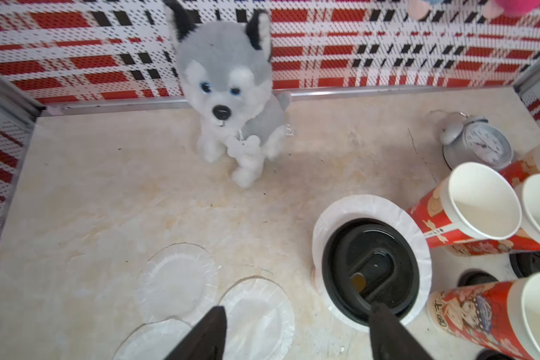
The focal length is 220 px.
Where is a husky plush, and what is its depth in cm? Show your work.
Pixel: (224, 94)
Opposite edges: (185, 97), (272, 80)
Apparent span = sqrt((272 - 185)**2 + (97 - 80)**2) = 89 px
Real span ~ 11.3 cm
Distance = focal length * real span / apparent span = 220 * 11.3 / 89 = 27.9 cm
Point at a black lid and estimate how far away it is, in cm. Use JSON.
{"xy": [369, 266], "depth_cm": 19.5}
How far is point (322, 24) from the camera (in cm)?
43.2
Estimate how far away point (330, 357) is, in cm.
32.3
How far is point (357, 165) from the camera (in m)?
0.46
